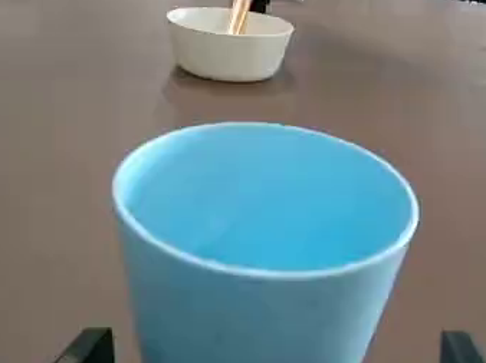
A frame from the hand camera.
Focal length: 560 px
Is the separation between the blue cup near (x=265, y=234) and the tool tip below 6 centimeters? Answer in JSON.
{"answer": true}
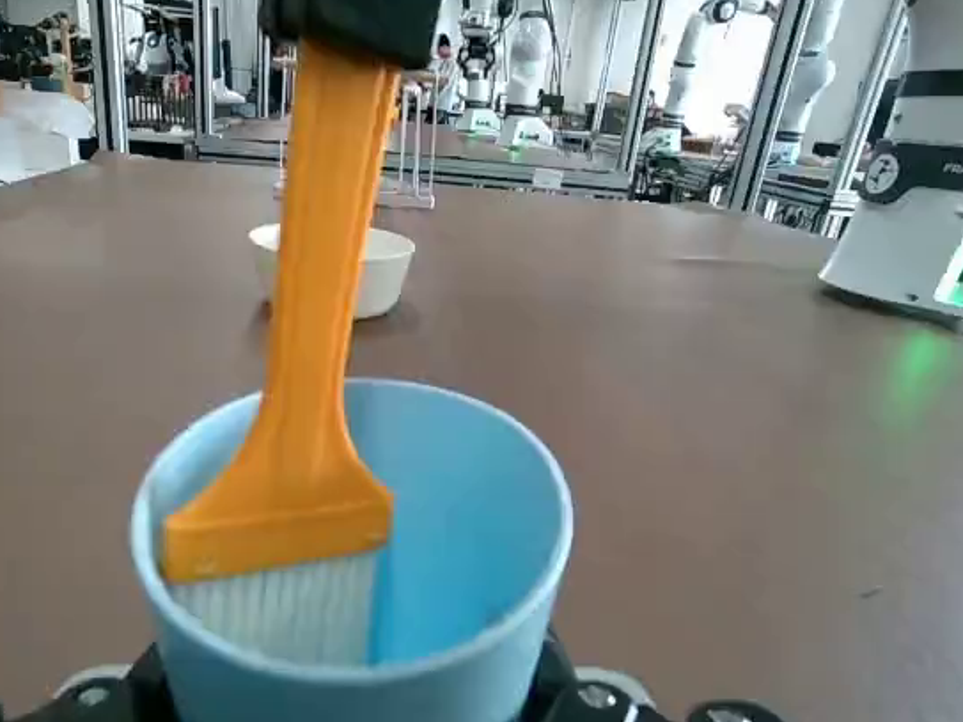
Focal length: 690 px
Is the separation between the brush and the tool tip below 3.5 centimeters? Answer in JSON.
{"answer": false}
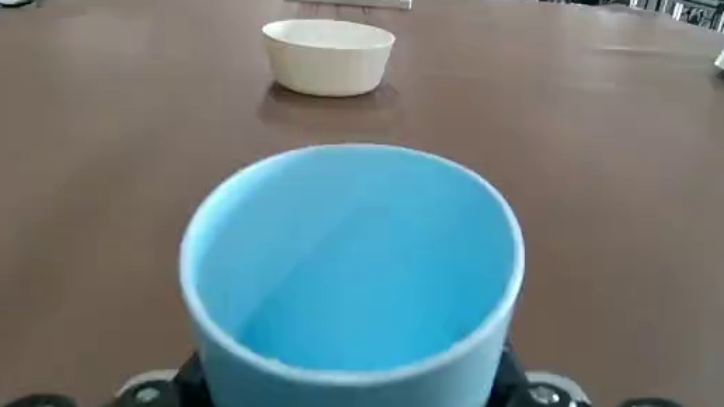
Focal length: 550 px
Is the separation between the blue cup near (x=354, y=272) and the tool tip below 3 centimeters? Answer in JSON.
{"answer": true}
